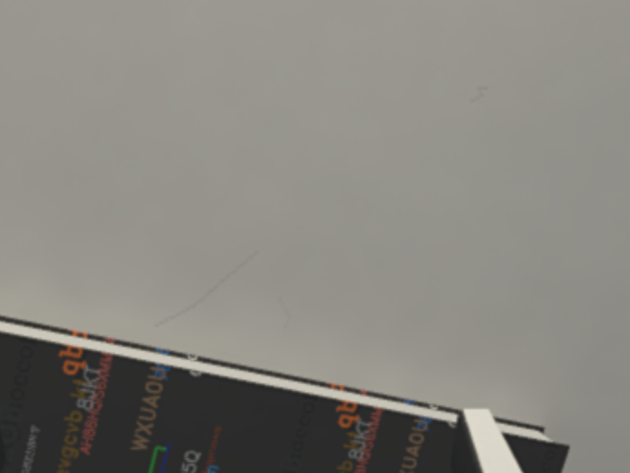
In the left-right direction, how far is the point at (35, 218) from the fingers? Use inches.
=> 2.4 inches to the left
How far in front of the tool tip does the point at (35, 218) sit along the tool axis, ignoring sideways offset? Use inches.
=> 3.8 inches
